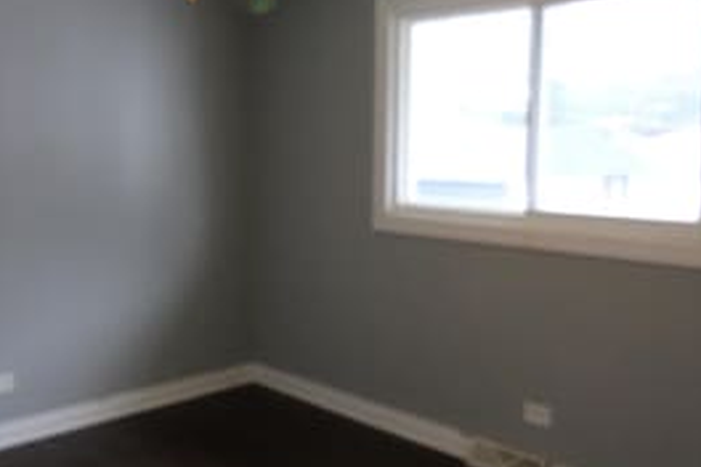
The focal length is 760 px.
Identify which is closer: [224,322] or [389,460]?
[389,460]

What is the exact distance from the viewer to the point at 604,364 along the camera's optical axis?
331cm

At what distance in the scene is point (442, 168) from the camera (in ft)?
13.1

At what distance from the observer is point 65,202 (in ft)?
12.9

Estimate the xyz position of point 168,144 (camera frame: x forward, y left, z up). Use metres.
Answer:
(4.37, 1.08, 0.53)

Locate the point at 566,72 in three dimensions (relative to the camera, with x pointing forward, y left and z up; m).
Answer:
(3.41, -0.94, 0.71)

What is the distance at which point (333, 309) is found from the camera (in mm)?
4420

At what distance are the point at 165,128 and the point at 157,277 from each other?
0.87 meters

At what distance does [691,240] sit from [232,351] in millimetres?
2815

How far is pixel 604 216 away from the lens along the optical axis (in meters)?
3.31

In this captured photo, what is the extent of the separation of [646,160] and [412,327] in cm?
144

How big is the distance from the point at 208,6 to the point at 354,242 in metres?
1.67

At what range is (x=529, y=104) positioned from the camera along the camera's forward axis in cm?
352

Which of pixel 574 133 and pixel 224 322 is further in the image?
pixel 224 322

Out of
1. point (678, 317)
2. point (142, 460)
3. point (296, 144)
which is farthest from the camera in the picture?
point (296, 144)

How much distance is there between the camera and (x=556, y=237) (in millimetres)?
3406

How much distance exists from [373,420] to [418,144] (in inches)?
60.3

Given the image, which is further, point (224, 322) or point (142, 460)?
point (224, 322)

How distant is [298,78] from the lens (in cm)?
446

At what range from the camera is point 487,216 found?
368cm

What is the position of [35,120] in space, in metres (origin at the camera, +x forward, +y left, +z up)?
(3.77, 1.62, 0.58)

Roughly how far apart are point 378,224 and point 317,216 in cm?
48

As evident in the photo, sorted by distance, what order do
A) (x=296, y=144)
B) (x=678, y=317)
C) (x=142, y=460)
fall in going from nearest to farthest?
(x=678, y=317) < (x=142, y=460) < (x=296, y=144)
